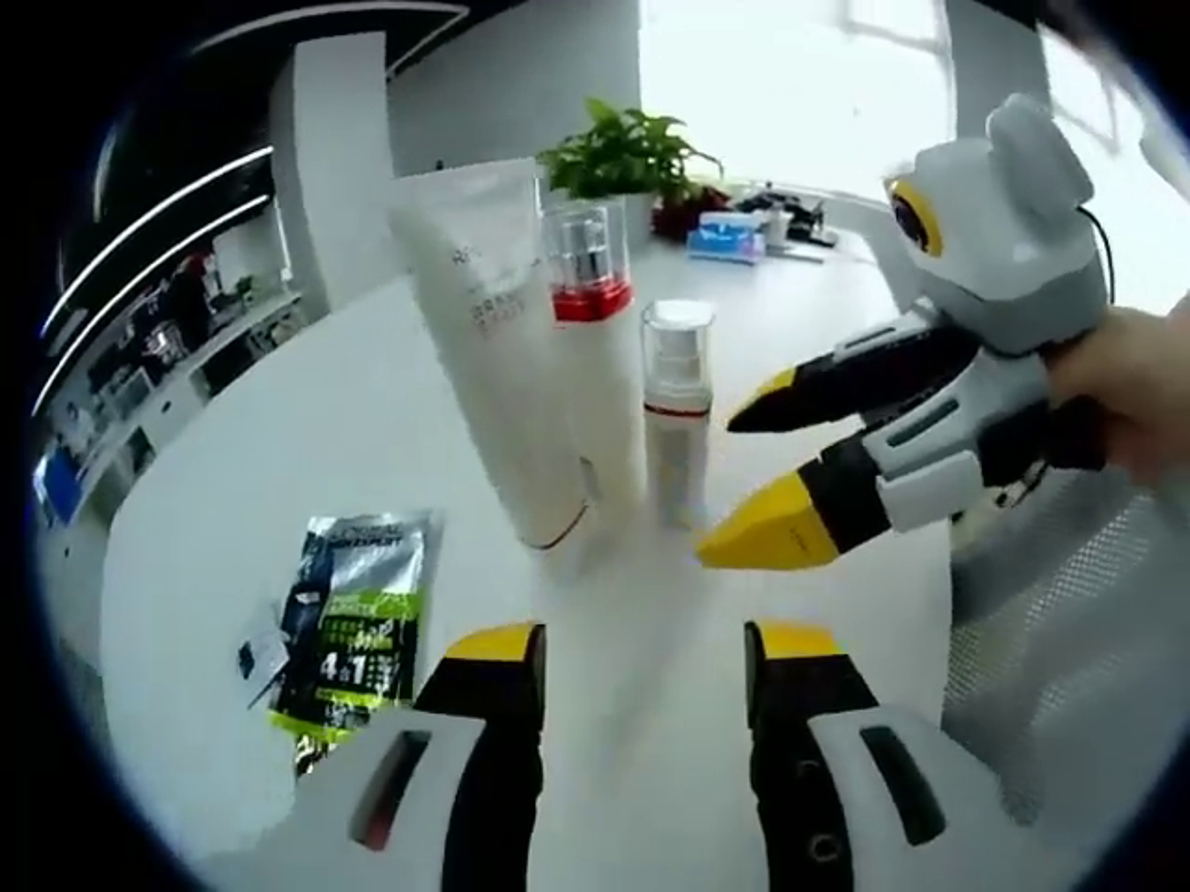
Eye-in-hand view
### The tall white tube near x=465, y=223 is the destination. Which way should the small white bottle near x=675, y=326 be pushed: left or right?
left

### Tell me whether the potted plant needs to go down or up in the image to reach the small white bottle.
down

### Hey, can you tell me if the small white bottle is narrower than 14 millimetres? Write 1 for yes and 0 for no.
0

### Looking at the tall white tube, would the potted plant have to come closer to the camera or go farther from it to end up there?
closer

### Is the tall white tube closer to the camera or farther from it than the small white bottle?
closer

